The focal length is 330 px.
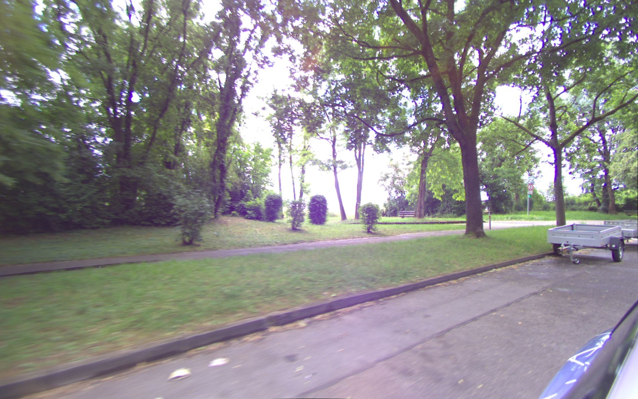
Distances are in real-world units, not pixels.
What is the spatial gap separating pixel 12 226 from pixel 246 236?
297 inches

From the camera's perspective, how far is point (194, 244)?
1087 cm

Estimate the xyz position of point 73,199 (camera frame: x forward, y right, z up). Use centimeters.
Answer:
(1123, -822, -13)

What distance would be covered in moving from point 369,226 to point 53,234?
1263 centimetres

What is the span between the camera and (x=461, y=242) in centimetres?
991

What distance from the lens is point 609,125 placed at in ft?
105

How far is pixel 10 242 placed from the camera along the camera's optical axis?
31.3 ft

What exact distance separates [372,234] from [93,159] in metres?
11.6

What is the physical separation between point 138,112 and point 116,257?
7.22 m

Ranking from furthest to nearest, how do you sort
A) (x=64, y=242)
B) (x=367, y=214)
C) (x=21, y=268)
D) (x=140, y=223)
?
(x=367, y=214) → (x=140, y=223) → (x=64, y=242) → (x=21, y=268)

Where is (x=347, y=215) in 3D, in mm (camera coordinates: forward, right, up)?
(36366, 3586, -2070)

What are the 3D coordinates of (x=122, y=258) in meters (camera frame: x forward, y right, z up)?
(8.41, -4.89, -1.53)

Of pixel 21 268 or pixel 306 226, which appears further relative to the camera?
pixel 306 226

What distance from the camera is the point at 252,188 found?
22201mm

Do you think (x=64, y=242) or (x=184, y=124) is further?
(x=184, y=124)

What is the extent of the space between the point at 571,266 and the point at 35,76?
1030 centimetres

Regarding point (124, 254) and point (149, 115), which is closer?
point (124, 254)

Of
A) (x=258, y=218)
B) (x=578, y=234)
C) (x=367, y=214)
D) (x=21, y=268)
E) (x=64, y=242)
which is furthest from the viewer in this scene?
(x=258, y=218)

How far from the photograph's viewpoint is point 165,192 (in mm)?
14047

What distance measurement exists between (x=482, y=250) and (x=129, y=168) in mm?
13657

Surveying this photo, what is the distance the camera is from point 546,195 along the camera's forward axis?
42.8 meters

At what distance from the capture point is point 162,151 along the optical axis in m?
14.6

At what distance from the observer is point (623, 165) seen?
87.9 ft
